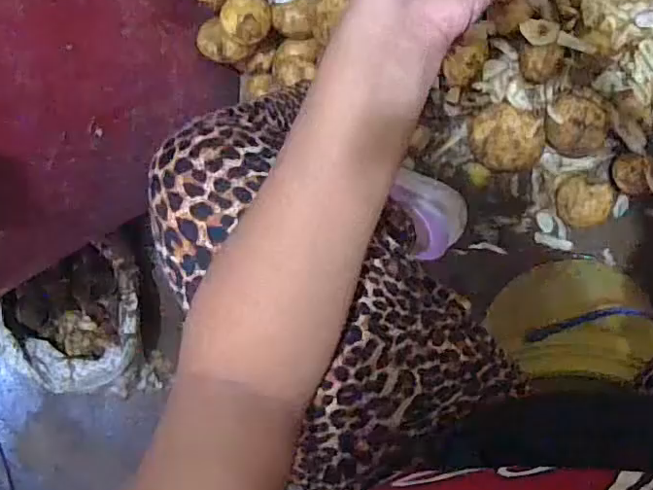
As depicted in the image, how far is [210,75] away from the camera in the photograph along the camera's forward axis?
0.76 m

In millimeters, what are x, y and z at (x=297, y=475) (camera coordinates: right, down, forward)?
(-24, 165, 408)

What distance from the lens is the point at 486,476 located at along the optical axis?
26.9cm

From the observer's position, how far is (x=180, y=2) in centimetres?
71.6

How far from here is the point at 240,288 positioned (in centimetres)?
29.7

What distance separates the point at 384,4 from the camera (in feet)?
0.87

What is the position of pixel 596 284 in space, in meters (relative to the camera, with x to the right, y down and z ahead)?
(0.318, 0.051, 0.664)

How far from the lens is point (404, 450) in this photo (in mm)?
385

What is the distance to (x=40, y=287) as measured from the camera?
0.99 metres

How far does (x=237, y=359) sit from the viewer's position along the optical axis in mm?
296

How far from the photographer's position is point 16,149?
47.4cm

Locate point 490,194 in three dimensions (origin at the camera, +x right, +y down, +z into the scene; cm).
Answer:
(20.7, -6.2, 73.8)

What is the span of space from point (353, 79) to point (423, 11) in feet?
0.16
